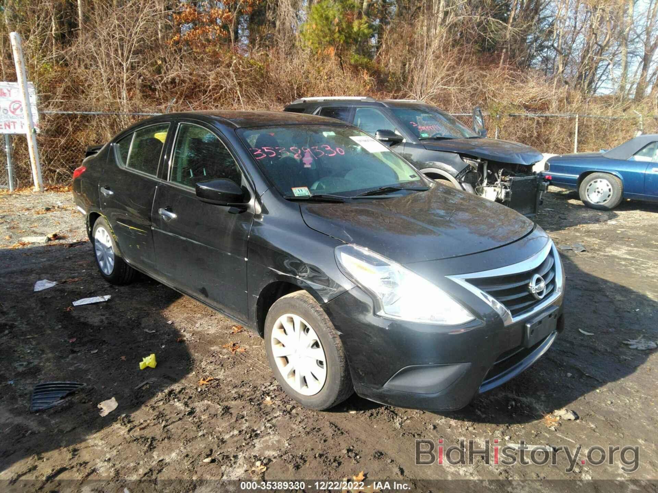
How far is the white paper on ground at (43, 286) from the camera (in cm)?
530.9
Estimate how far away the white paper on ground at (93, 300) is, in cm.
490.2
